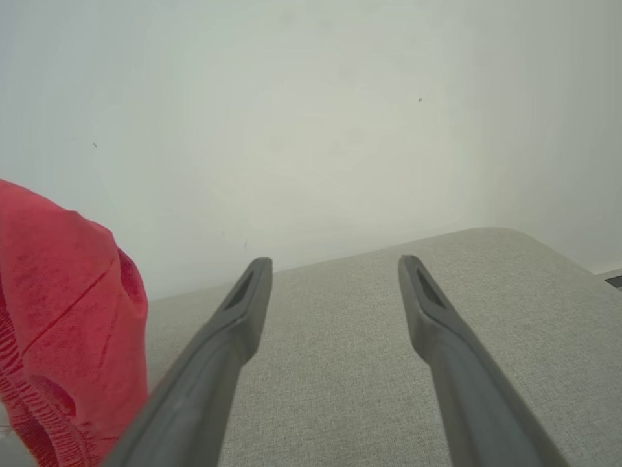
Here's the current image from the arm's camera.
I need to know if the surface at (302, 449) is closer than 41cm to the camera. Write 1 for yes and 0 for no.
1
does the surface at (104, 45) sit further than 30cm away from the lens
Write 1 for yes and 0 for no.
1
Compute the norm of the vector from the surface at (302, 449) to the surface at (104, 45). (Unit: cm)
approximately 64.1cm
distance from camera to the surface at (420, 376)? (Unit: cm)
approximately 25.7cm
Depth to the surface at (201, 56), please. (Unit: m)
approximately 0.545m
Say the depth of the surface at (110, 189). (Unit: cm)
approximately 62.0cm
